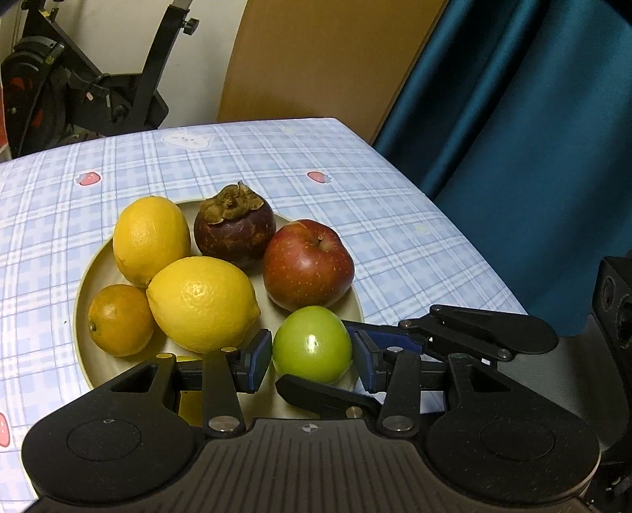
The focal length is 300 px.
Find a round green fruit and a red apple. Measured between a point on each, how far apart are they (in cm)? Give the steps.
Round green fruit: pixel (312, 342), depth ≈ 14.0 cm
Red apple: pixel (308, 266), depth ≈ 17.9 cm
Difference across the image ≈ 3.7 cm
Depth difference = 17.9 - 14.0 = 3.9 cm
Distance = √(difference across the image² + depth difference²) = √(3.7² + 3.9²) = 5.4 cm
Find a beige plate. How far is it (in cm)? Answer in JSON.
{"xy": [99, 367], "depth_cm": 13.5}
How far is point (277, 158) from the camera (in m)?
0.356
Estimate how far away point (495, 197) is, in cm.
38.4
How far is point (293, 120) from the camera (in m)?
0.461
